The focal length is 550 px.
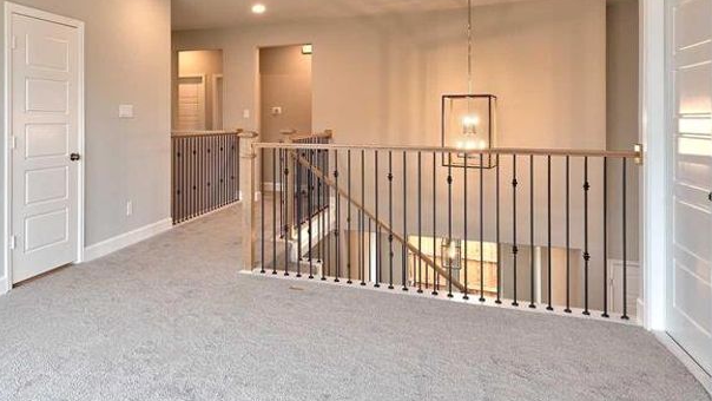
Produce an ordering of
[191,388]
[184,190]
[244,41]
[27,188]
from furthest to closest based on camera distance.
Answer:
[244,41]
[184,190]
[27,188]
[191,388]

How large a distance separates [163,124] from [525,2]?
14.8 feet

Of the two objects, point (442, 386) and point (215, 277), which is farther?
point (215, 277)

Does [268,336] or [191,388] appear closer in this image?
[191,388]

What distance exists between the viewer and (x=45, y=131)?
379 cm

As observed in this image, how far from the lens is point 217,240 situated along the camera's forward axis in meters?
5.42

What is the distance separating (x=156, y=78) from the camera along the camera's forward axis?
17.5 ft

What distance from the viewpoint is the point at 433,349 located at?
10.0 ft

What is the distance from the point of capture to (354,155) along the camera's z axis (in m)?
7.74

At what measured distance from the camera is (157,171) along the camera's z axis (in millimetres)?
5478

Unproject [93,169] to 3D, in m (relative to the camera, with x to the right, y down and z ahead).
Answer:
(-2.29, -0.27, 4.43)

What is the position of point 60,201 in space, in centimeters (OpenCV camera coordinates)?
(-237, 1, 403)

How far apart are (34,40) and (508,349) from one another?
369cm

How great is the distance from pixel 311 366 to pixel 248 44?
234 inches

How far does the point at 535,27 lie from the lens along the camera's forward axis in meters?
7.00

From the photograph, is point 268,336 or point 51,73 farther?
point 51,73

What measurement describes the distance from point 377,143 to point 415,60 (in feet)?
3.82

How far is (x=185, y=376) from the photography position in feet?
8.21

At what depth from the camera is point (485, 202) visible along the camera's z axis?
24.2 ft

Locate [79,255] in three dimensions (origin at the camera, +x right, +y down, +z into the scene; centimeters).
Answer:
(-234, 47, 429)

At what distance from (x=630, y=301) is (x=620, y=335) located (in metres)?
4.93

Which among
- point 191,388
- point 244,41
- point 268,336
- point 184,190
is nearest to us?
point 191,388

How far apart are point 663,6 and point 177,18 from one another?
5512 mm
